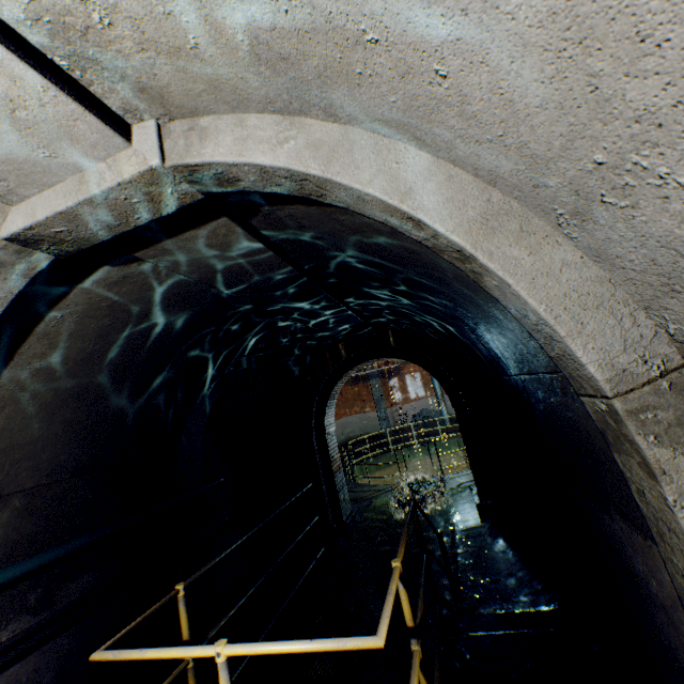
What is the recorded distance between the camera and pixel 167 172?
1653 millimetres

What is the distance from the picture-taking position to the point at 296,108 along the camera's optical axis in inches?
54.4

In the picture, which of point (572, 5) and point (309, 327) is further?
point (309, 327)

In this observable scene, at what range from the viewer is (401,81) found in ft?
3.30

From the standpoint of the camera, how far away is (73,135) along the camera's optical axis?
151 centimetres

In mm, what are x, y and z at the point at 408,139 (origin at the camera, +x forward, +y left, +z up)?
(1249, -244, 740)

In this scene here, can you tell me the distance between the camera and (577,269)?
1.09 m

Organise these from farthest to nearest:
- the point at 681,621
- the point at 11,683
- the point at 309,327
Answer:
the point at 309,327
the point at 11,683
the point at 681,621

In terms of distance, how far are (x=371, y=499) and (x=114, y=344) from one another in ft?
31.2

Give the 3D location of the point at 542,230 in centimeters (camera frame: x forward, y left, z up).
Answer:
(113, -66, 37)

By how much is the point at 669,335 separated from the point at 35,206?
275cm

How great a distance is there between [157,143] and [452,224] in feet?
4.60

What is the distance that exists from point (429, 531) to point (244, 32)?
29.9ft

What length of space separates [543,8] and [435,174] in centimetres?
64

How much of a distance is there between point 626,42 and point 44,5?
1667mm

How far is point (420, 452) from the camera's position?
1883cm

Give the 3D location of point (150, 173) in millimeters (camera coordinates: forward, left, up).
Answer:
(1636, 918, 805)

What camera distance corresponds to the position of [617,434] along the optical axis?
3.65ft

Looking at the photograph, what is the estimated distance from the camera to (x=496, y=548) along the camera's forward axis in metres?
6.10

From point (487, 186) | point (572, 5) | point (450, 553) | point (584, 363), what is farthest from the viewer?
point (450, 553)

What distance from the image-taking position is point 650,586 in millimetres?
1896

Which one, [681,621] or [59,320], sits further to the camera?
[59,320]
